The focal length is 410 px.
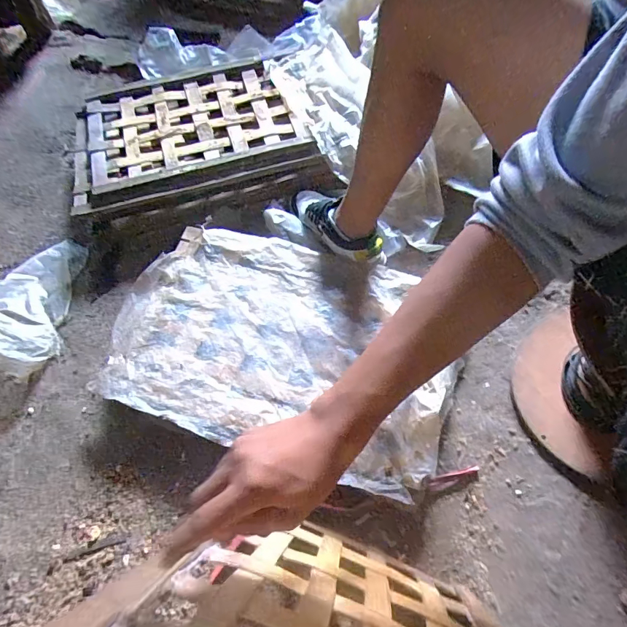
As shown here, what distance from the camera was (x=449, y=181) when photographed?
0.789 metres

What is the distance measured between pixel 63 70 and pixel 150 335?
0.854m

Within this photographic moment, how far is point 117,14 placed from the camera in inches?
43.91

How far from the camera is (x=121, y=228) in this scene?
0.822 meters

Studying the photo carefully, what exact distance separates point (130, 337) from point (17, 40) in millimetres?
1038

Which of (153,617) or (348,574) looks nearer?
(153,617)

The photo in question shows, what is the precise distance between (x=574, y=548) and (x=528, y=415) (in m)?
0.180

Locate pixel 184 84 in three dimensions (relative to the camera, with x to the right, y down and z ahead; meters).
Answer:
(-0.291, -0.516, 0.913)

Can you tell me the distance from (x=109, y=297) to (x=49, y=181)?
37.3cm

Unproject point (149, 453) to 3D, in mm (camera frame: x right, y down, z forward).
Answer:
(-264, 226, 654)

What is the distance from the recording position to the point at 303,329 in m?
0.697

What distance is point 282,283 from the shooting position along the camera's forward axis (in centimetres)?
73.9

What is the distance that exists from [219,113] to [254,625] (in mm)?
913

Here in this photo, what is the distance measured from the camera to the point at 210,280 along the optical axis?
0.751 metres

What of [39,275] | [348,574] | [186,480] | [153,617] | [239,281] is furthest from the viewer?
[39,275]

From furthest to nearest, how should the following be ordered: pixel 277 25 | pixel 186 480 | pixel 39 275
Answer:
pixel 277 25 > pixel 39 275 > pixel 186 480

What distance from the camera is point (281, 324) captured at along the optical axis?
701mm

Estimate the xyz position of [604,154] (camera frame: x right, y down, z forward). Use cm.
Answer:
(17.5, -9.6, 24.4)

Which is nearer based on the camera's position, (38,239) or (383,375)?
(383,375)

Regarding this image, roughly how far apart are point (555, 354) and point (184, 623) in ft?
2.070

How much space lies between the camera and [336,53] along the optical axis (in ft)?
2.887

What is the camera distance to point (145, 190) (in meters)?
0.806
